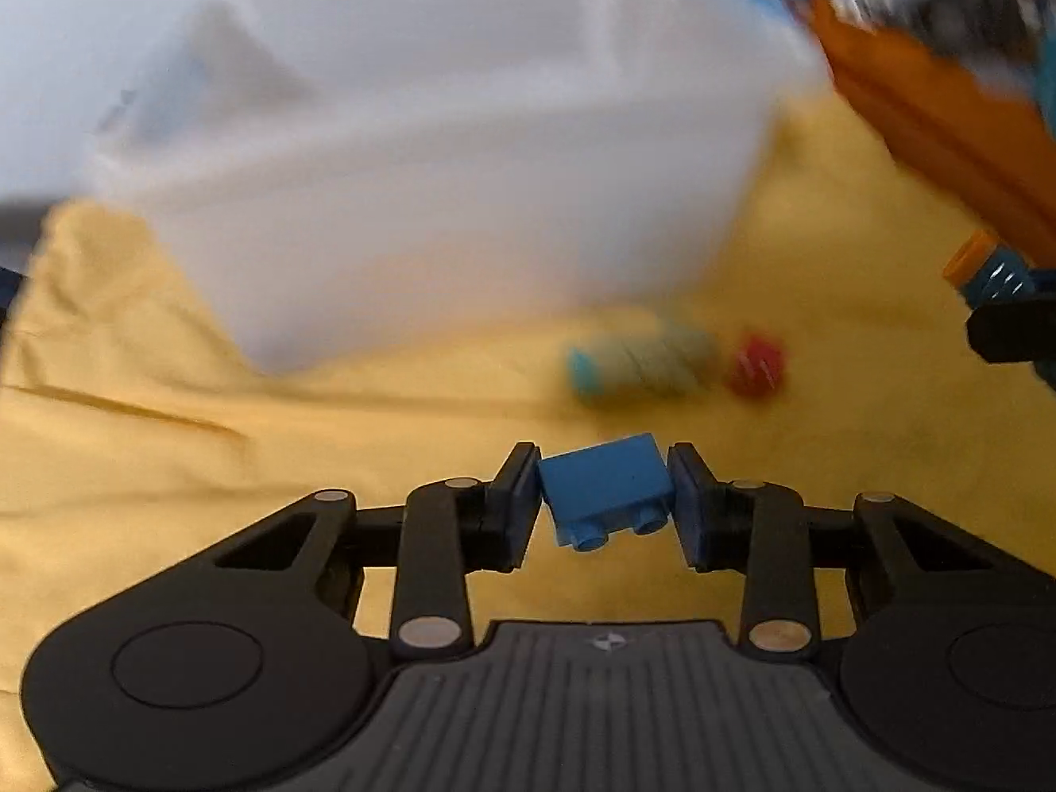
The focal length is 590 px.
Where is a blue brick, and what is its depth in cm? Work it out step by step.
Location: (606, 488)
Opposite edges: (550, 509), (670, 477)
Size in the image = √((670 − 550)² + (509 − 477)²) = 124 px
Actual size ≈ 2.8 cm
Depth = focal length × actual size / size in the image = 590 × 2.8 / 124 = 13.3 cm
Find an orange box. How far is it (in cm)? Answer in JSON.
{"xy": [962, 141], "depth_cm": 34.2}
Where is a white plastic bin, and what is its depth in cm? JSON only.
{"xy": [446, 141], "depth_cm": 17.5}
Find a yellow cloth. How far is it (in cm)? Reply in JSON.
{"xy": [207, 475], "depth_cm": 20.3}
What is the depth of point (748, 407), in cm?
24.2
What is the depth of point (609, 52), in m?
0.329
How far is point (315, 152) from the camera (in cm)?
15.2
